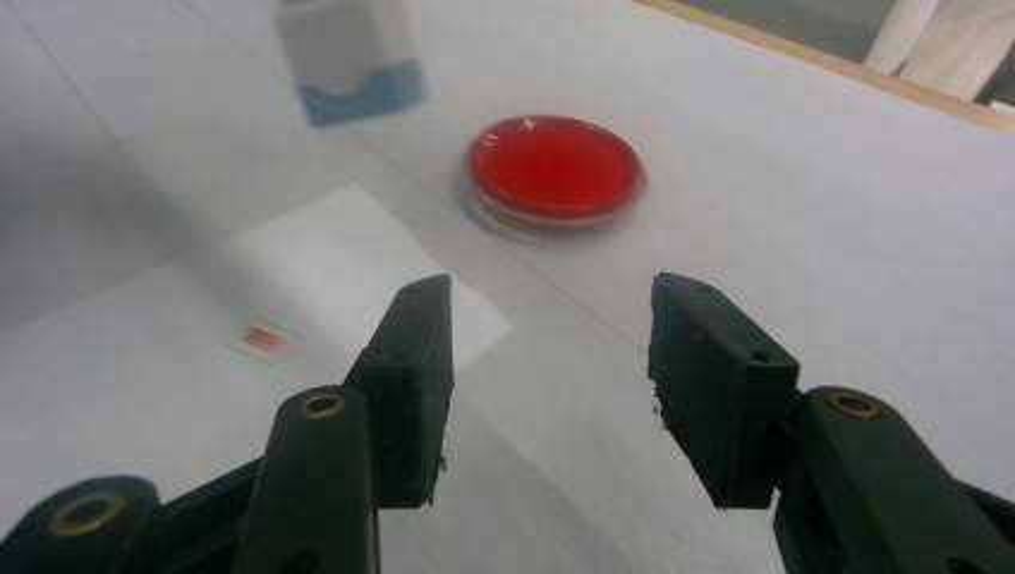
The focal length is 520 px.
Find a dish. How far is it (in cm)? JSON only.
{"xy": [554, 168], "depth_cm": 22.4}
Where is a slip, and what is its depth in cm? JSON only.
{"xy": [264, 338], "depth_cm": 16.8}
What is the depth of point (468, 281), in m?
0.191
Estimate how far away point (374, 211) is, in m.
0.216
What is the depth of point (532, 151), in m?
0.231
